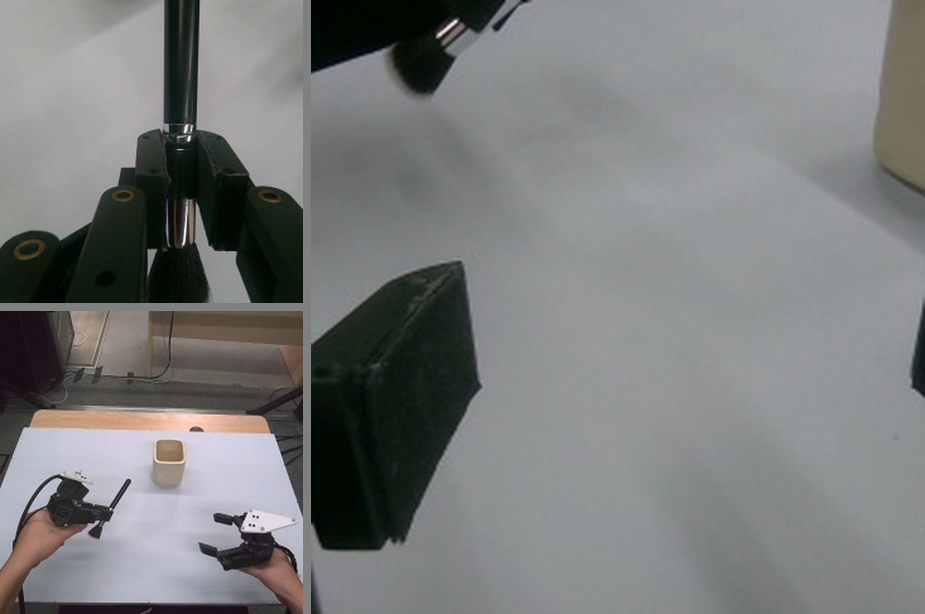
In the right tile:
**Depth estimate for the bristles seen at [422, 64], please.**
0.258 m

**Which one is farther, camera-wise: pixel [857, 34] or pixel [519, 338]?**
pixel [857, 34]

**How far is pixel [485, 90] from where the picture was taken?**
0.423 m

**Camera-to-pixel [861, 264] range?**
0.231 m

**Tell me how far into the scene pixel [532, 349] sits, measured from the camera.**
0.236 m

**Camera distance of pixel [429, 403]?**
0.082 m

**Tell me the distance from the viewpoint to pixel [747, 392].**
0.200 m

